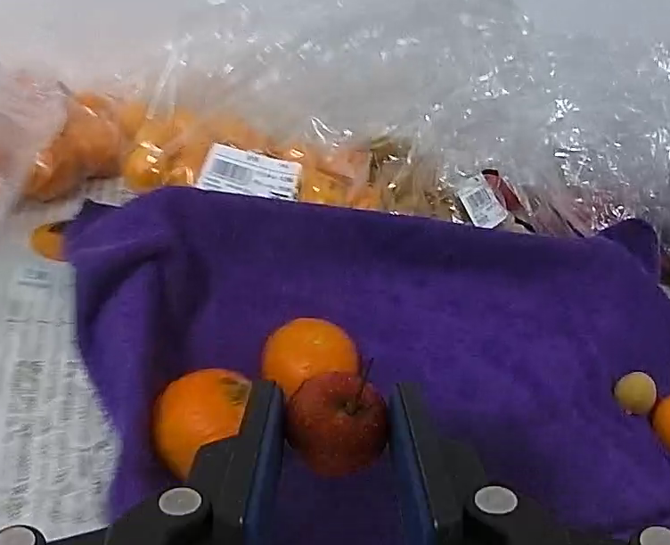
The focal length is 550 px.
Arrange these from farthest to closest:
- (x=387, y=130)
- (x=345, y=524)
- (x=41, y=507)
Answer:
(x=387, y=130)
(x=345, y=524)
(x=41, y=507)

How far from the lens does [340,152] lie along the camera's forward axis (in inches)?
13.91

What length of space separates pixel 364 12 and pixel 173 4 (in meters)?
0.137

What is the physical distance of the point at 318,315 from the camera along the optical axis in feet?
0.911

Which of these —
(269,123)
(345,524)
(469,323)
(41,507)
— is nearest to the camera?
(41,507)

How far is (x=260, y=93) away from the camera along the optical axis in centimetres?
34.4

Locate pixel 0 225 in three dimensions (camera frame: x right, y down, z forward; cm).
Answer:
(-18.6, -2.5, 26.3)

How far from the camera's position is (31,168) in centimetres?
25.7

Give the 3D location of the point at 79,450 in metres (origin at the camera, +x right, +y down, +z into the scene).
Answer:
(-0.097, 0.068, 0.185)

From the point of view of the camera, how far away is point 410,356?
0.893ft

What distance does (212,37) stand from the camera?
330 millimetres

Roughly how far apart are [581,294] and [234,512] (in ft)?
1.098

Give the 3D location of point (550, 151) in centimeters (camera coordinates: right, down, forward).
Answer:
(16.6, -9.3, 39.3)

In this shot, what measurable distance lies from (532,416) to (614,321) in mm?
129

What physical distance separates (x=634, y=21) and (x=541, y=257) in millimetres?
314

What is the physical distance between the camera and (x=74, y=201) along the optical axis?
29.9 cm

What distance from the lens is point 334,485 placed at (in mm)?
203

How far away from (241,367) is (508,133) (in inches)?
10.45

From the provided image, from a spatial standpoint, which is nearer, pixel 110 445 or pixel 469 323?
pixel 110 445

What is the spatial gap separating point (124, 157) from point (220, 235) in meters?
0.100

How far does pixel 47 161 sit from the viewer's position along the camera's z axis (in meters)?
0.277

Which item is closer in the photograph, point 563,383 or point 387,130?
point 563,383

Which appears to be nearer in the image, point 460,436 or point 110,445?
point 110,445
